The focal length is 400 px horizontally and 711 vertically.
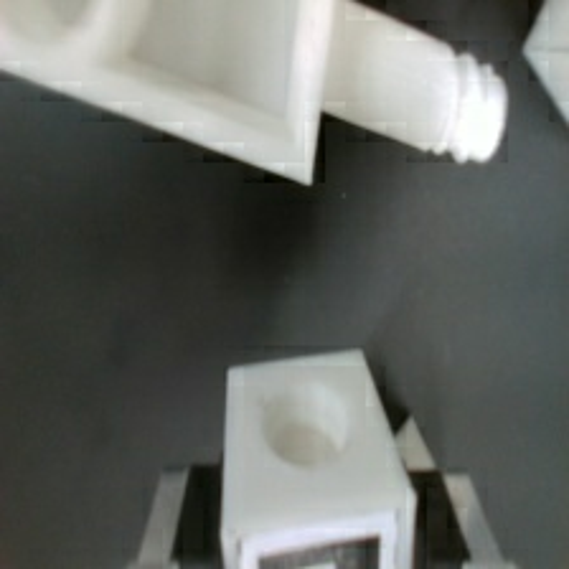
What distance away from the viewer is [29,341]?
11.5 centimetres

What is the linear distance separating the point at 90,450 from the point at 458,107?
0.117 metres

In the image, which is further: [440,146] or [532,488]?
[532,488]

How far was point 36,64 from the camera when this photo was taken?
0.071 metres

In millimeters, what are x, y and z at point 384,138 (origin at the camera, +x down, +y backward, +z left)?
(-23, -114, -27)

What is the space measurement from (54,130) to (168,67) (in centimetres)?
3.1

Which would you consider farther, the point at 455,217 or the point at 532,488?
the point at 532,488

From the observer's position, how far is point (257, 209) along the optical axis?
11.4cm

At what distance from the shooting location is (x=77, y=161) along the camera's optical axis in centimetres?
10.6

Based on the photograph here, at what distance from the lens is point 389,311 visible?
12.5cm

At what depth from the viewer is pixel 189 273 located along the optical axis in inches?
4.54

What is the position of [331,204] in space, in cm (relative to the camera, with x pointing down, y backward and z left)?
(-1.2, -11.6, -1.2)

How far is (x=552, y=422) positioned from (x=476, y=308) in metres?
0.042

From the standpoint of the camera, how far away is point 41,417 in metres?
0.120

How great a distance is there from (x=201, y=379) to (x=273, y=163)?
0.187ft

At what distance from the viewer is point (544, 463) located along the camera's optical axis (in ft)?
0.473

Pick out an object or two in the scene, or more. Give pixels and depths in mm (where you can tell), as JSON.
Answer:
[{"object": "threaded peg", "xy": [466, 105], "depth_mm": 92}, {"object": "small white block", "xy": [311, 471]}]
